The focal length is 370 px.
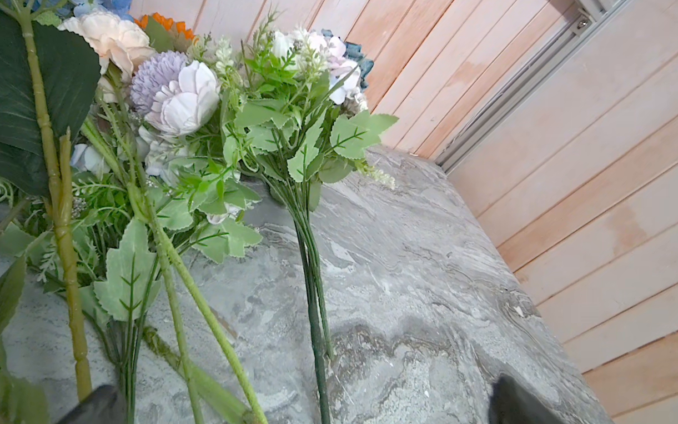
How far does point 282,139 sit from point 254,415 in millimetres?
186

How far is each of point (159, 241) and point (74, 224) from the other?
0.177 feet

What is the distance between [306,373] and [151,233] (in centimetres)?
17.0

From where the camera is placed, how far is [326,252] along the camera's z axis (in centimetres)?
43.5

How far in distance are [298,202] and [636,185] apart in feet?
2.06

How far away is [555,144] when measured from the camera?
2.485 feet

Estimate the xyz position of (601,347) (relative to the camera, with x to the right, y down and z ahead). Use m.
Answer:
(0.441, 0.212, 0.697)

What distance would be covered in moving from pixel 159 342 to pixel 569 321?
0.72 meters

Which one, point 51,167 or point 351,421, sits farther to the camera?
point 351,421

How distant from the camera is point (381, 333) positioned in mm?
411

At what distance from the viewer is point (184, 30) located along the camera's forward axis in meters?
0.42

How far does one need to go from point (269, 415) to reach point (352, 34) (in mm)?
472

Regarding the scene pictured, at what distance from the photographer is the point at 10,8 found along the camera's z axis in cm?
24.6

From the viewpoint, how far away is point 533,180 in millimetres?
780

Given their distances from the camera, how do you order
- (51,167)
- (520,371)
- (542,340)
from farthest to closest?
1. (542,340)
2. (520,371)
3. (51,167)

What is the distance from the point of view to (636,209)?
2.201 feet

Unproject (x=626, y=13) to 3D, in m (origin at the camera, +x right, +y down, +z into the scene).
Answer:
(0.497, -0.326, 0.685)

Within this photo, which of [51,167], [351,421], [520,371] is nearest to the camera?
[51,167]

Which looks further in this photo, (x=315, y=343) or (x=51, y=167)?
(x=315, y=343)

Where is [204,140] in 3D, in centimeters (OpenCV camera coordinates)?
(-10.0, -4.9, 26.3)

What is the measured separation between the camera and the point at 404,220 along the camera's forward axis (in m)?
0.59

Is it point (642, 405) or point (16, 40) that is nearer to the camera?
point (16, 40)

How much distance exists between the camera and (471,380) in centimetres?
45.8
